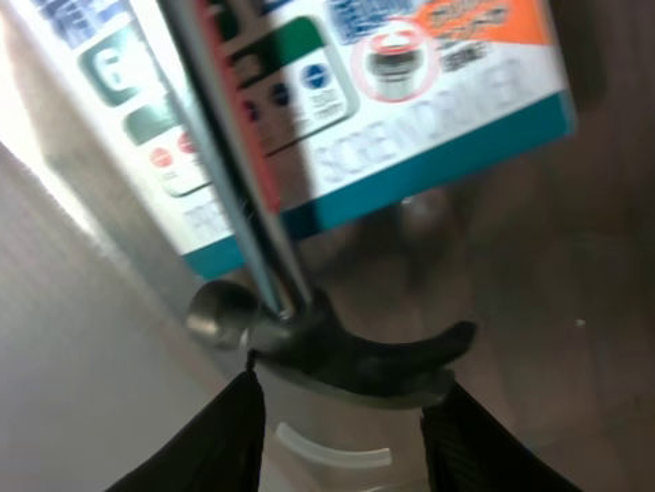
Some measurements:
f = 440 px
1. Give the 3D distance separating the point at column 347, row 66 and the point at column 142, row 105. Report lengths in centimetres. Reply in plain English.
distance from the point at column 347, row 66 to the point at column 142, row 105 is roughly 3.5 cm
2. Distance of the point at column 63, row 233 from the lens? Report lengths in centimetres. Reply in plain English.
The estimated depth of the point at column 63, row 233 from the camera is 12.0 cm.
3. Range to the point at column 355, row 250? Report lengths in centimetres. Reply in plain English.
The point at column 355, row 250 is at a depth of 11.4 cm.
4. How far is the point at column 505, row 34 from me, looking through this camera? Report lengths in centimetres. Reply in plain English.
In camera coordinates, the point at column 505, row 34 has a depth of 6.4 cm.
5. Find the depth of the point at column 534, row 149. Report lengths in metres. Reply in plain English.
The point at column 534, row 149 lies at roughly 0.098 m from the camera.
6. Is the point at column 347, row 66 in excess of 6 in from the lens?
No
